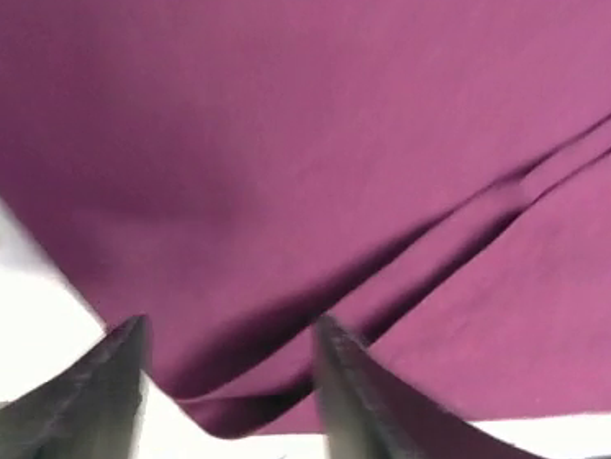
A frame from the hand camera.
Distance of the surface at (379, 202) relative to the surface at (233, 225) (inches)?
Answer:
About 1.8 inches.
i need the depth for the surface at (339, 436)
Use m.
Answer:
About 0.100 metres.
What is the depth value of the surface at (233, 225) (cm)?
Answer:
About 17.4 centimetres.
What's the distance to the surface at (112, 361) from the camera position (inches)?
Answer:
About 4.4 inches.
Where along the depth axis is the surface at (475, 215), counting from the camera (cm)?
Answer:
About 21.4 centimetres.
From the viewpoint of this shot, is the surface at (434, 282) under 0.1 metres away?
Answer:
No.
